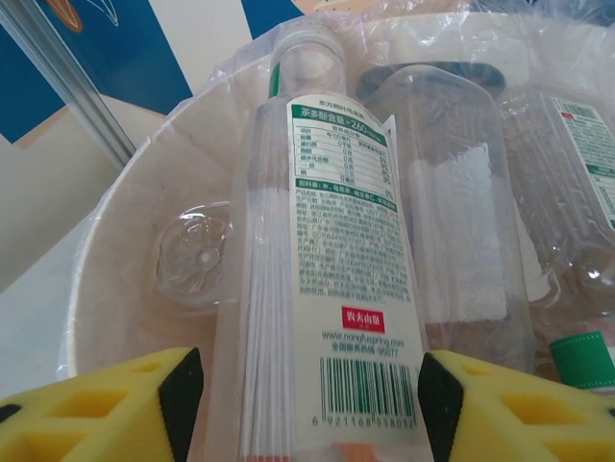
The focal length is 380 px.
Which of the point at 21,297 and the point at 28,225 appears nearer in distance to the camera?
the point at 21,297

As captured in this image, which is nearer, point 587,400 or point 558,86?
point 587,400

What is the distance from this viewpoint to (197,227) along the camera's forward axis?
197mm

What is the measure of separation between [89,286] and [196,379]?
0.264ft

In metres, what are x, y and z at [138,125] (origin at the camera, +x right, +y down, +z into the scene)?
(-0.263, -0.166, 0.592)

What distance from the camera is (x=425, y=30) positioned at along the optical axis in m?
0.192

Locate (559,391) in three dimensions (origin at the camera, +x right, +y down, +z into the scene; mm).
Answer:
(47, 29, 69)

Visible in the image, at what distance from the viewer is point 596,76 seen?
166 mm

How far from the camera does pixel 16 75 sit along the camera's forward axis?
52.5 cm

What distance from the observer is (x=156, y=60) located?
42.7 cm

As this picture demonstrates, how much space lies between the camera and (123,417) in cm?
6.1

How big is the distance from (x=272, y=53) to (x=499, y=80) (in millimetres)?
116

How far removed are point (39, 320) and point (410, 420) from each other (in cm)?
57.1

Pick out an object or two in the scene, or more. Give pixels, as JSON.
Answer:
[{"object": "green label strip", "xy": [581, 361]}, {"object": "held bottle", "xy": [327, 242]}]

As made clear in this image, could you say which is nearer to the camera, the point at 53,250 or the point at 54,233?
the point at 53,250

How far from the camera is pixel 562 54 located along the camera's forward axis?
170mm

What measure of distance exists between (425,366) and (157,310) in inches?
5.29

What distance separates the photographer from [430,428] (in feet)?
0.285
